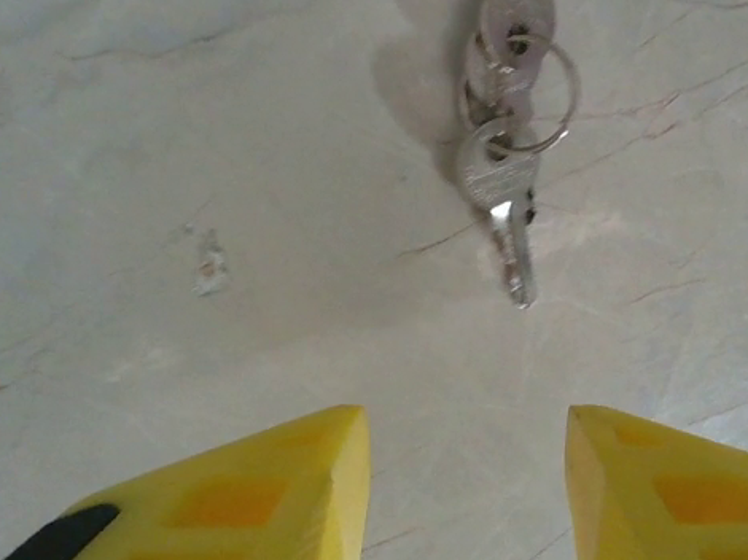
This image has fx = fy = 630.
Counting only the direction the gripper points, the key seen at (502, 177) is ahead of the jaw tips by 0.037m.
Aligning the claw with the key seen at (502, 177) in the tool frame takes 0.006m to the right and 0.026m up.
